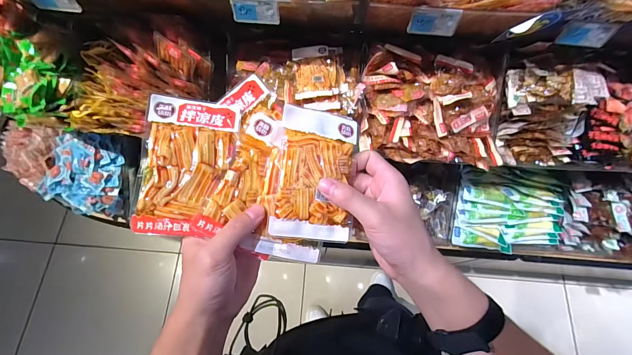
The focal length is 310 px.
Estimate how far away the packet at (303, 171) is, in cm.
29.7
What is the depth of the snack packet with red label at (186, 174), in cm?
28.0
